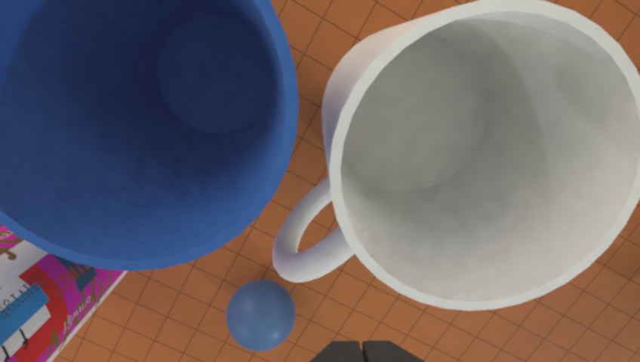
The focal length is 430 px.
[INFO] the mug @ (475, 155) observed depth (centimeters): 21
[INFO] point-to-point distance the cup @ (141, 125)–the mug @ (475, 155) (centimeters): 16
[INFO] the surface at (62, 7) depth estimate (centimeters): 13
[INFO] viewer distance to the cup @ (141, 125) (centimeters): 18
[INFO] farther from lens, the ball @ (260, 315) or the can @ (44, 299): ball
